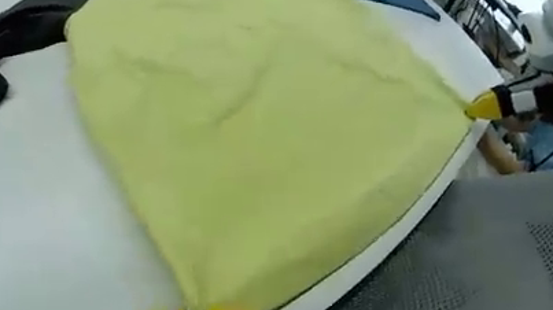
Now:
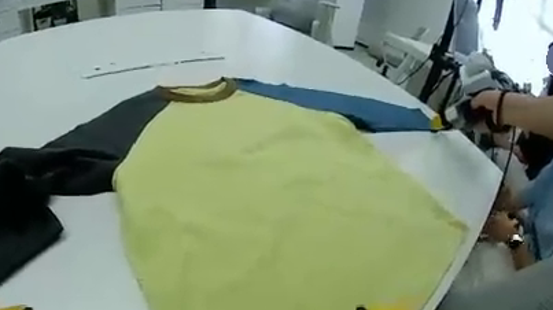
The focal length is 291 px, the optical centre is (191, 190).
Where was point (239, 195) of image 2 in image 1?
[211, 33]
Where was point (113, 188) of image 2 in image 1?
[64, 38]
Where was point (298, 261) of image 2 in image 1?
[282, 103]
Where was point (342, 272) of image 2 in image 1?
[335, 122]
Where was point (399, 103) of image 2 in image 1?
out of view
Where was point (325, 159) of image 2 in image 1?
[314, 10]
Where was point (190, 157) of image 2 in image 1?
[155, 0]
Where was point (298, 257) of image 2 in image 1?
[282, 98]
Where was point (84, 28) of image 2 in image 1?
out of view
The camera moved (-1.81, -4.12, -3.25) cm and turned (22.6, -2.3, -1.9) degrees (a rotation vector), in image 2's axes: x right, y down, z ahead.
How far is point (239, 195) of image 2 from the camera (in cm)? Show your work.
In image 1: (211, 33)
Lens distortion: too large to triangulate
Estimated depth ~ 27.7 cm
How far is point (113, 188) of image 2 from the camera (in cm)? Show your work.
In image 1: (64, 38)
Lens distortion: too large to triangulate
Estimated depth ~ 28.2 cm
